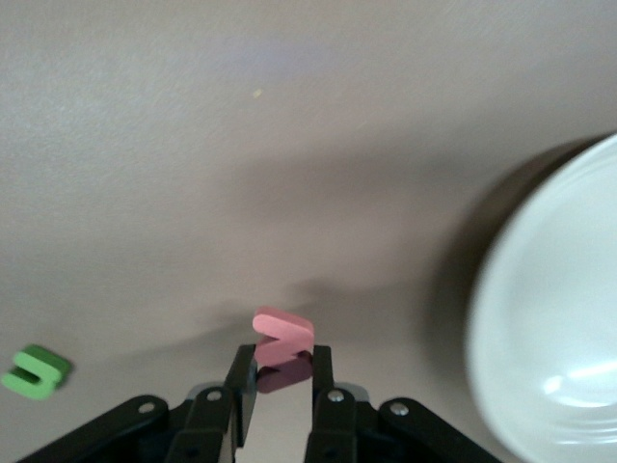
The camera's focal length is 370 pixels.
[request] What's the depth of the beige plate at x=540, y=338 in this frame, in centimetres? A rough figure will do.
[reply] 20 cm
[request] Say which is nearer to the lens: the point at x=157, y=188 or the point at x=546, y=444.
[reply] the point at x=157, y=188
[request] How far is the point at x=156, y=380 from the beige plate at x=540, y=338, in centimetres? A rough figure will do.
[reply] 21 cm
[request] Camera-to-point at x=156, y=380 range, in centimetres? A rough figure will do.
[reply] 20 cm
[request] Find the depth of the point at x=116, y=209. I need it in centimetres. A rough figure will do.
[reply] 18 cm
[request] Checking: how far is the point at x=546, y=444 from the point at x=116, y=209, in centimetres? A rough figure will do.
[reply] 26 cm
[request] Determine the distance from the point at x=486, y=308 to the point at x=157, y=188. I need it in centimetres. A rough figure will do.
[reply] 17 cm
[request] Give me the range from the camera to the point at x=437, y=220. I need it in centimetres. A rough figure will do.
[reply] 19 cm
